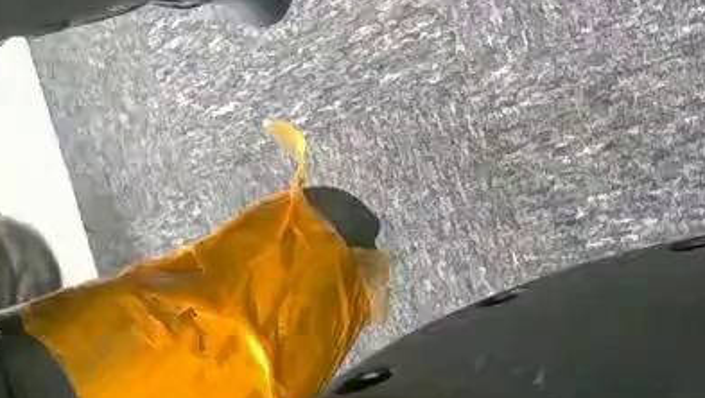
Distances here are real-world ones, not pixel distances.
| d(the spot at (427, 81), the spot at (169, 94)) | 40.3 centimetres |
| depth at the spot at (217, 210) | 99.7 centimetres |
| 3D distance between the spot at (115, 187) and the spot at (185, 108) | 21.1 centimetres |
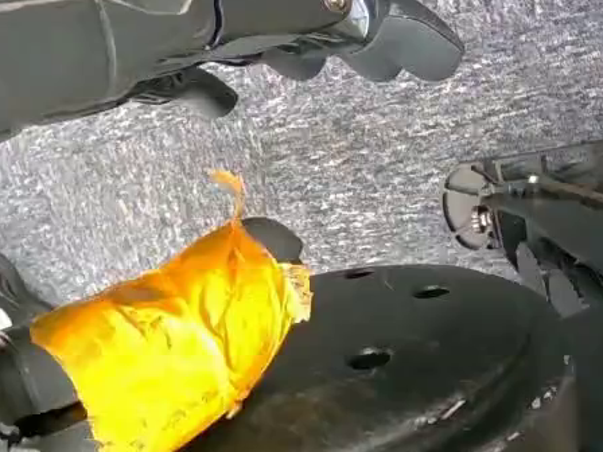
| d(the spot at (251, 77), the spot at (386, 205)) | 24.2 centimetres |
| depth at the spot at (333, 303) | 14.3 centimetres |
| 3D distance between the spot at (435, 199) and the spot at (381, 339) | 57.9 centimetres |
